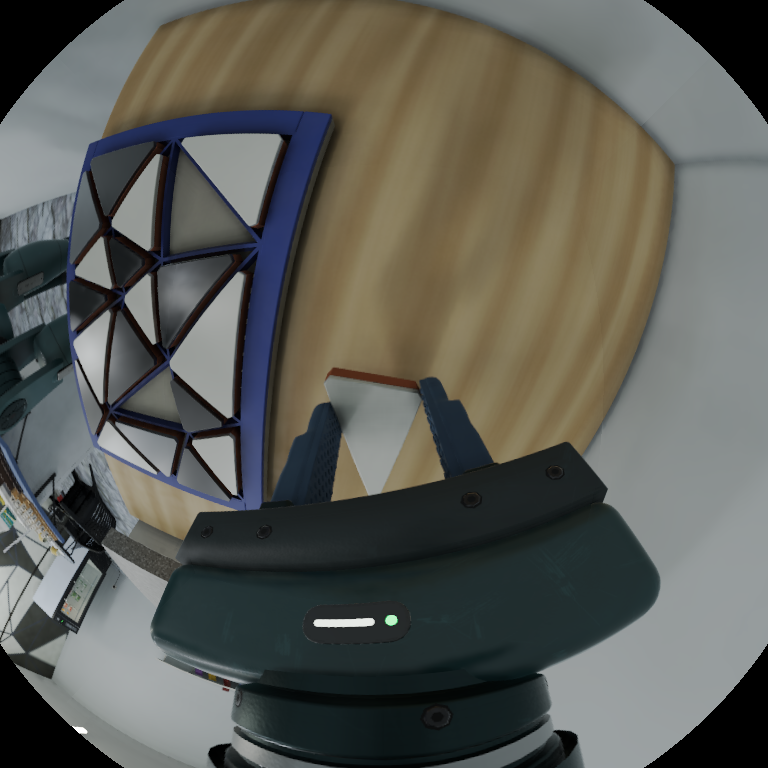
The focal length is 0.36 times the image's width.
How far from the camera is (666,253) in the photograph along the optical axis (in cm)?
16.0

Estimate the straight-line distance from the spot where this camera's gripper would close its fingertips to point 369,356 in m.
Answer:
0.06

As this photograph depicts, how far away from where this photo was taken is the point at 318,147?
0.393ft

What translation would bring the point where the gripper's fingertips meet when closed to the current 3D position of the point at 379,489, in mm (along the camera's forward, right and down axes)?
(21, 0, 57)

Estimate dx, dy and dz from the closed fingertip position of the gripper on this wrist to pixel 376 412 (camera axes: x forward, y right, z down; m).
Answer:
(-0.003, -0.001, 0.003)

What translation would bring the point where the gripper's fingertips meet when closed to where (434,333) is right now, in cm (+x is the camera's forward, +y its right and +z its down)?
(3.9, 3.8, -4.7)

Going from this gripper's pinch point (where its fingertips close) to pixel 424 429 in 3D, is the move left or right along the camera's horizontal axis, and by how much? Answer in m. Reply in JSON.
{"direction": "right", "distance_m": 0.036}

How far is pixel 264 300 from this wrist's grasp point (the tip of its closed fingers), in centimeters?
9.6

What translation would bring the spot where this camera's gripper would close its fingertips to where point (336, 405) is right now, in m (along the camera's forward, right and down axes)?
(-0.006, -0.022, -0.001)

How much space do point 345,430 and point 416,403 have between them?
42mm

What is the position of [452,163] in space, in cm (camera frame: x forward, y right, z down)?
(14.2, 4.6, -14.7)

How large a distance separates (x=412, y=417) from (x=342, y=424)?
0.126 feet

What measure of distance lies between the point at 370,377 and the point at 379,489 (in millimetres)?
76

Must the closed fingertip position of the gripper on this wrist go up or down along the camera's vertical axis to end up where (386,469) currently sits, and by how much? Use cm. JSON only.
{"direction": "down", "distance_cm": 4.0}

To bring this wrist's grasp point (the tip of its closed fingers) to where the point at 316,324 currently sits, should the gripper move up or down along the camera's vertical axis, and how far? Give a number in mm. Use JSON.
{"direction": "up", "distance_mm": 53}

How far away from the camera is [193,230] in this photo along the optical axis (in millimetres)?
138

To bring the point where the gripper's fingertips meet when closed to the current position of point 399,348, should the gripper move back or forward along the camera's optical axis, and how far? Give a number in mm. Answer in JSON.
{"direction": "forward", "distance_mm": 43}

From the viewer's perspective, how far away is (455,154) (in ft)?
0.45

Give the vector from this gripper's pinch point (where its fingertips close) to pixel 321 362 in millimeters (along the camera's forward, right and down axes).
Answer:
(45, -42, -28)

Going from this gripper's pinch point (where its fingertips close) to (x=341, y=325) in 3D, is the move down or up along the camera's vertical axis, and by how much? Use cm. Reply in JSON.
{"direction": "up", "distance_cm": 5.2}
